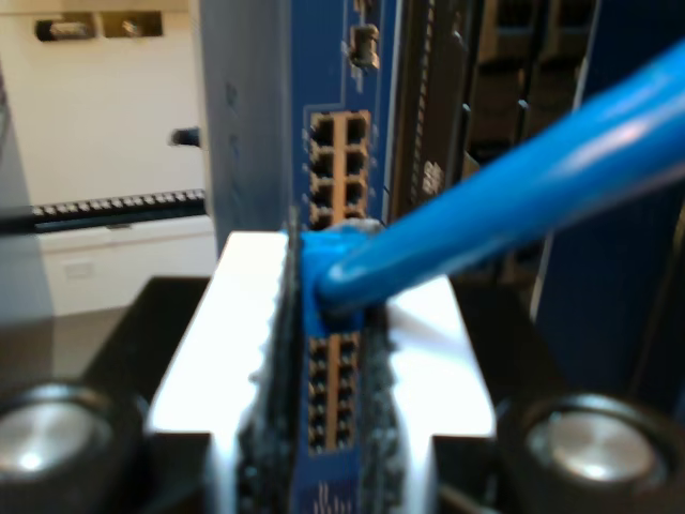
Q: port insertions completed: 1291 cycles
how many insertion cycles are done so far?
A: 1291 cycles are done.
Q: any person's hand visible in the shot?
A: No, none visible.
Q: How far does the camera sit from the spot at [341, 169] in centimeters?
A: 27 cm.
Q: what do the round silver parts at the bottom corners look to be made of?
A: They look like metal.
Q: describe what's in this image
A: A gripper is holding a blue cable up against a blue network switch that has rows of ports, with other rack gear next to it.
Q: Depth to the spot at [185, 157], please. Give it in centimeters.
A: 310 cm.
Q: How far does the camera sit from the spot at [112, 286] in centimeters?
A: 298 cm.
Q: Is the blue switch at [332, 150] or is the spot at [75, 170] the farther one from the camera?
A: The spot at [75, 170].
